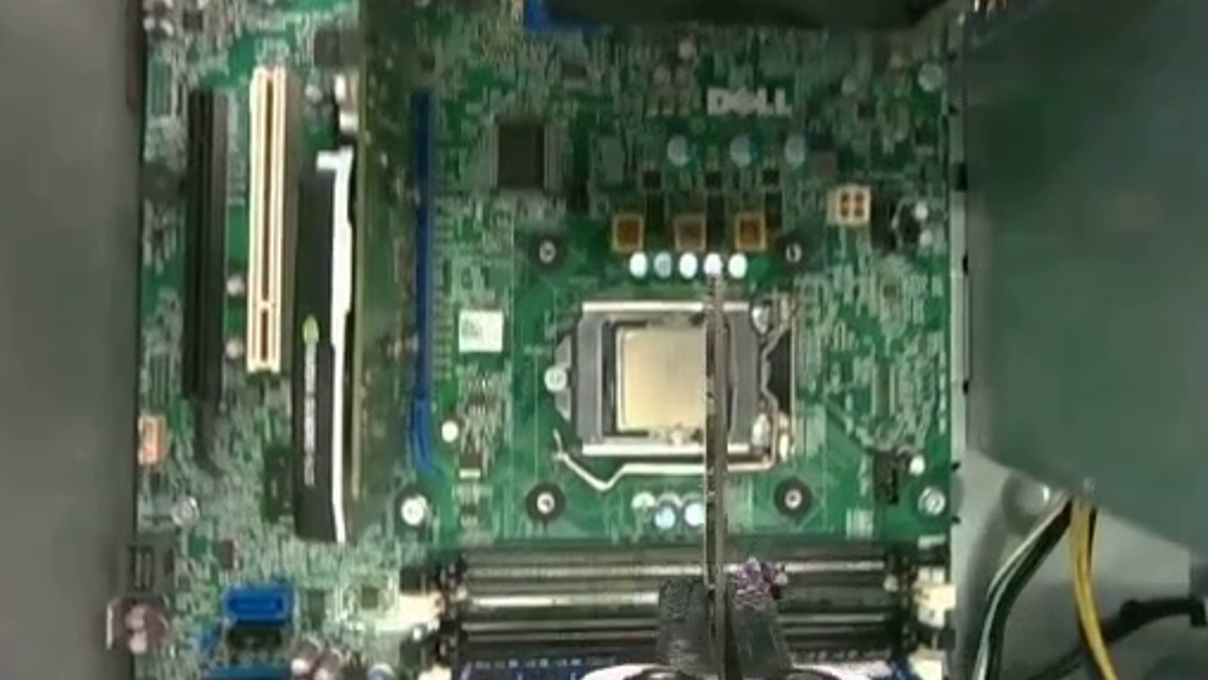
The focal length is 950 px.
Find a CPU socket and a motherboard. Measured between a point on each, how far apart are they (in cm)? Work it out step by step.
CPU socket: at (643, 386), depth: about 28.1 cm
Motherboard: at (453, 227), depth: about 28.4 cm
Gap across the image: about 7.4 cm
Depth gap = 28.4 - 28.1 = 0.3 cm
Total distance = sqrt(gap across the image^2 + depth gap^2) = sqrt(7.4^2 + 0.3^2) = 7.4 cm
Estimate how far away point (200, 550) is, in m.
0.275
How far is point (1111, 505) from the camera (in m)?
0.217
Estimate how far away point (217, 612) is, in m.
0.273
